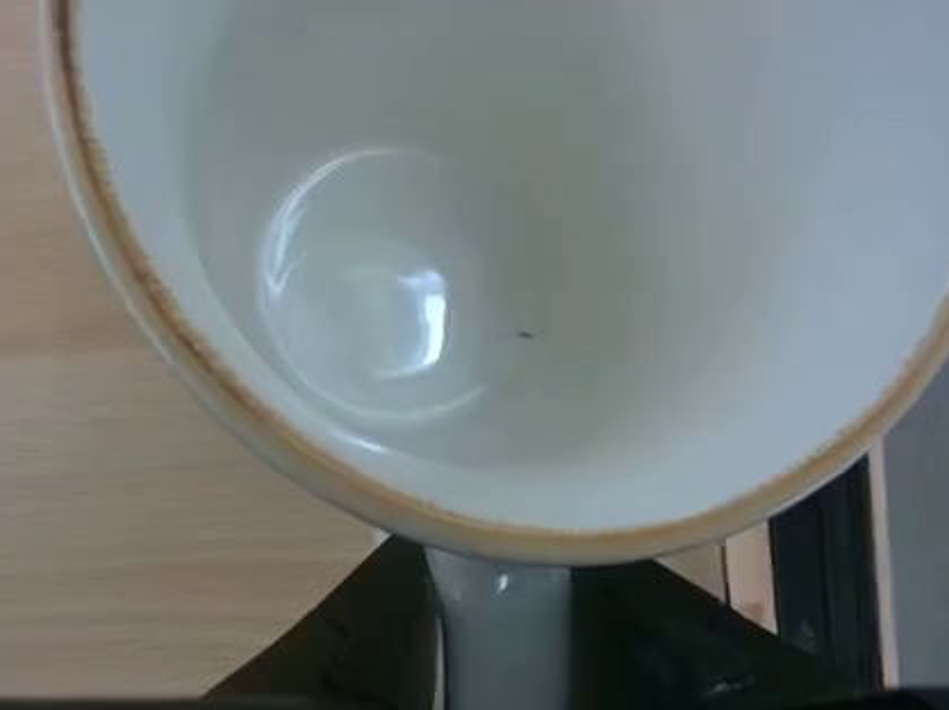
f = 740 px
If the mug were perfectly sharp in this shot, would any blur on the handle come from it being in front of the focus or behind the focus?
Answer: in front of the focus
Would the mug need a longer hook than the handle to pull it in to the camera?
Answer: yes
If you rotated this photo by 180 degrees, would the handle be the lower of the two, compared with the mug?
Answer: no
